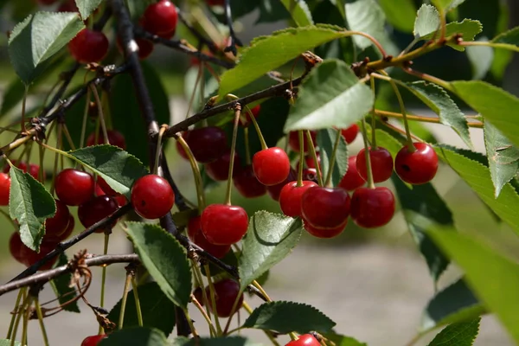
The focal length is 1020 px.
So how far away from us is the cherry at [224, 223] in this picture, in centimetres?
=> It's 43.2 centimetres away.
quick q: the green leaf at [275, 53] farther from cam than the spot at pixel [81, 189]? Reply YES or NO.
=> NO
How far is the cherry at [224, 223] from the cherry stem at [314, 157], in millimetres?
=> It's about 48 millimetres.
